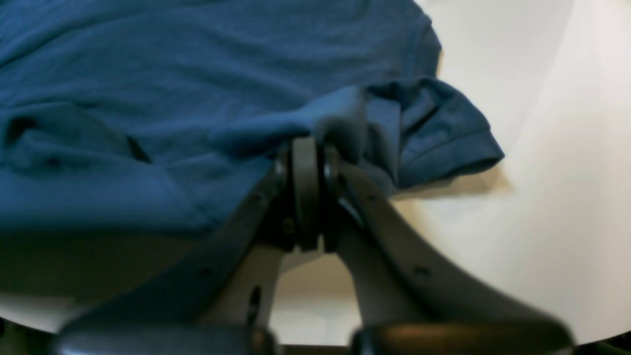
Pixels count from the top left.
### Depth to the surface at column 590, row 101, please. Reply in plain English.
The surface at column 590, row 101 lies at roughly 9.2 in from the camera.

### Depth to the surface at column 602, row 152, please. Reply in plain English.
The surface at column 602, row 152 lies at roughly 9.1 in from the camera.

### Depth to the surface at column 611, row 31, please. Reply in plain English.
The surface at column 611, row 31 lies at roughly 9.7 in from the camera.

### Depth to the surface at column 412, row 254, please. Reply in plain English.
The surface at column 412, row 254 lies at roughly 2.4 in from the camera.

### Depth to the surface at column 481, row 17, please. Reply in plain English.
The surface at column 481, row 17 lies at roughly 9.3 in from the camera.

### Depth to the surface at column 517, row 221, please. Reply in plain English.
The surface at column 517, row 221 lies at roughly 8.5 in from the camera.

